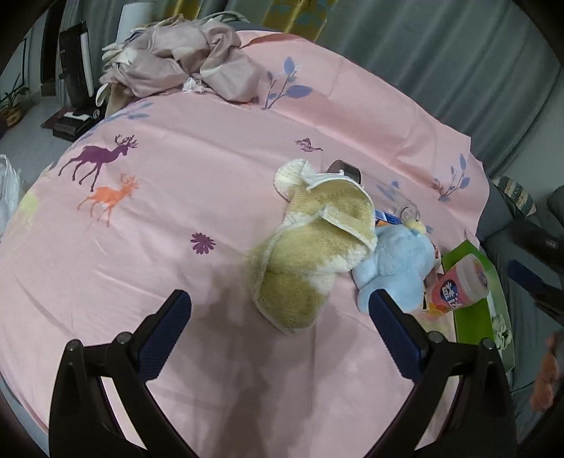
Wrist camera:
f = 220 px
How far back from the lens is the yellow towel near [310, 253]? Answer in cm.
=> 21.2 cm.
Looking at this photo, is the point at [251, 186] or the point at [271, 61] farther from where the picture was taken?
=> The point at [271, 61].
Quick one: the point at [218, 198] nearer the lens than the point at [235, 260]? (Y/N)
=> N.
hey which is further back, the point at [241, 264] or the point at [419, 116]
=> The point at [419, 116].
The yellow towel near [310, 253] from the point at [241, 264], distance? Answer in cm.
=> 6.8 cm.
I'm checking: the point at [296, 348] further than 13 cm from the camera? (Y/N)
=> Y.
